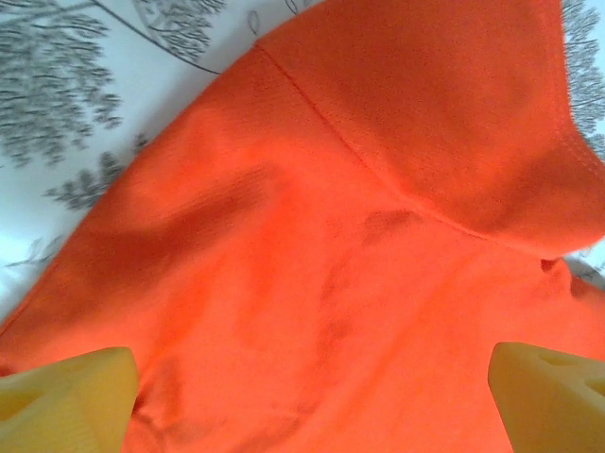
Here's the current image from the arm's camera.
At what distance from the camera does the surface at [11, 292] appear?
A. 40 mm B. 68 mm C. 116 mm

C. 116 mm

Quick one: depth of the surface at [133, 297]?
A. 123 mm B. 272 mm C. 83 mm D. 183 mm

A. 123 mm

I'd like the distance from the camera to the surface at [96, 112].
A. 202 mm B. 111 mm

B. 111 mm

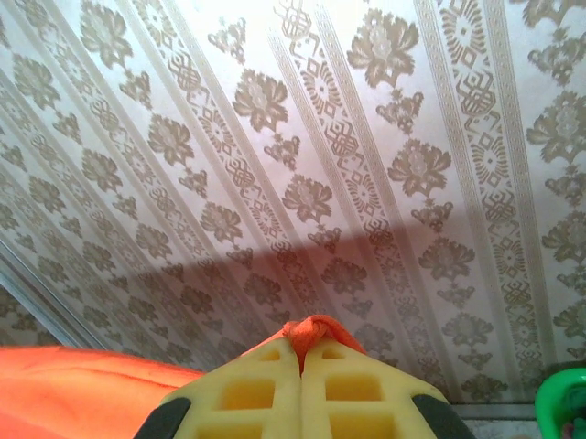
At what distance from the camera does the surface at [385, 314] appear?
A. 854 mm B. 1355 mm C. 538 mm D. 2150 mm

C. 538 mm

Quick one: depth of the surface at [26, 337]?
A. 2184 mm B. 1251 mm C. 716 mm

C. 716 mm

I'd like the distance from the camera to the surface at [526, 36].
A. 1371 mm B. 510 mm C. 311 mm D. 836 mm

C. 311 mm

